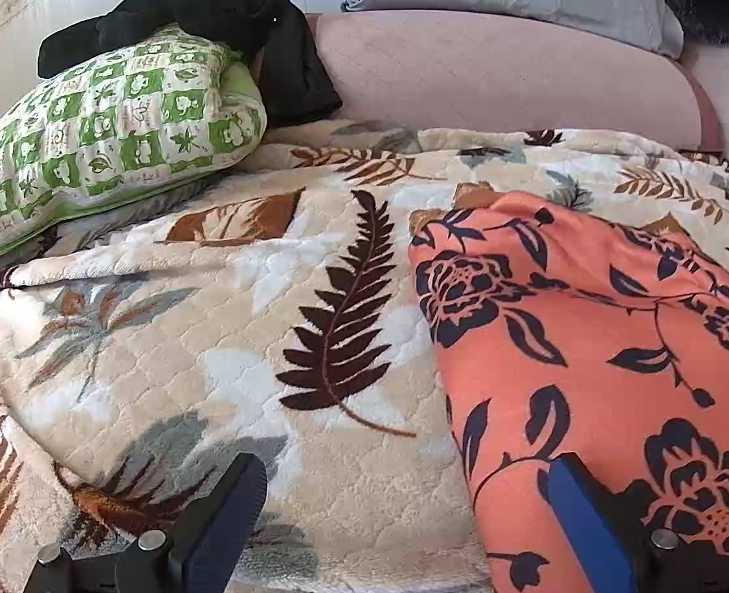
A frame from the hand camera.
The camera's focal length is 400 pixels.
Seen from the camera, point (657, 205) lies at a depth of 35.6 centimetres.
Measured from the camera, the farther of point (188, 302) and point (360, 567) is point (188, 302).
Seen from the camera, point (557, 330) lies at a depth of 15.3 centimetres.
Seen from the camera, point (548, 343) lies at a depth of 14.8 centimetres.
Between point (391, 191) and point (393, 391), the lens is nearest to point (393, 391).
